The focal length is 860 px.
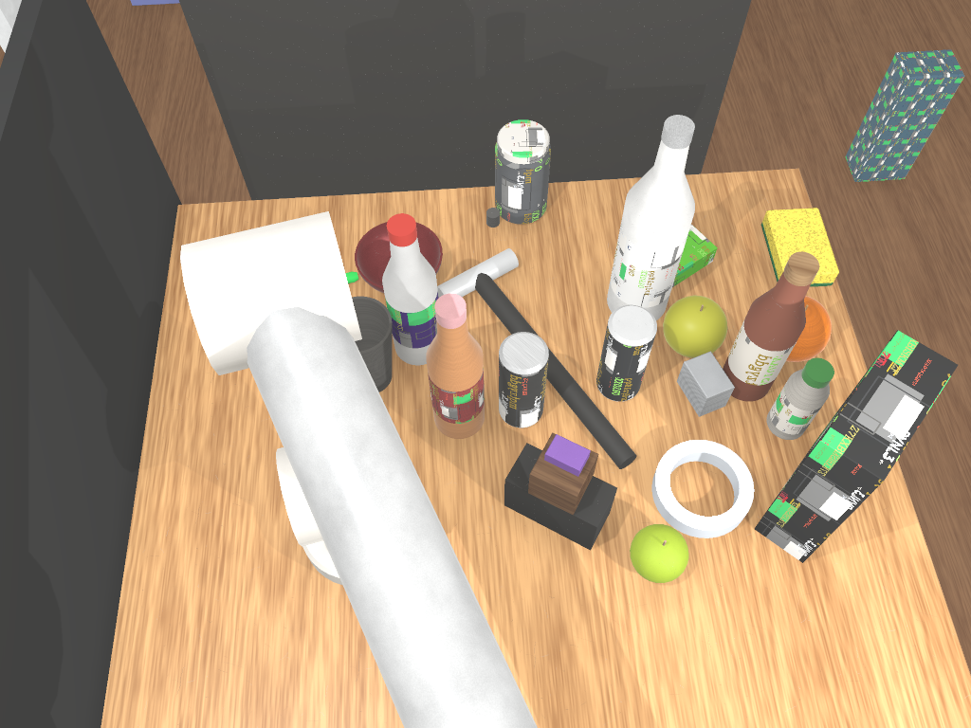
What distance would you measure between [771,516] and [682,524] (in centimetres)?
9.3

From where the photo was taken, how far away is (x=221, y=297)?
0.57m

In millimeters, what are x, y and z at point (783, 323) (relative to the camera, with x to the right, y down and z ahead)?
(310, -42, 899)

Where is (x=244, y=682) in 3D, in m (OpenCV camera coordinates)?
(-0.244, 0.322, 0.875)

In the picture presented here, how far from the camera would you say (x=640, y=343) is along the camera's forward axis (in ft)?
3.02

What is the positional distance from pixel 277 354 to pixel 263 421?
476mm

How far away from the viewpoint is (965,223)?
7.790 ft

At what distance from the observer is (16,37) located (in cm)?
80.2

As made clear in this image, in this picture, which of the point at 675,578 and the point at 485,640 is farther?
the point at 675,578

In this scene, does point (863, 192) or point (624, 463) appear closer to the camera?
point (624, 463)

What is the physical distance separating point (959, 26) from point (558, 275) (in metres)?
2.40

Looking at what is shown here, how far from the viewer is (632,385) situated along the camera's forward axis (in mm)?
999

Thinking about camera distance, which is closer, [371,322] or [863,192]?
[371,322]

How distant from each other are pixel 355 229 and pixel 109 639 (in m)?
0.58

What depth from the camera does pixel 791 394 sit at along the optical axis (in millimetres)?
939

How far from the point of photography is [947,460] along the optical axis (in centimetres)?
201.7

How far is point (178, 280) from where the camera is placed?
113.2 centimetres
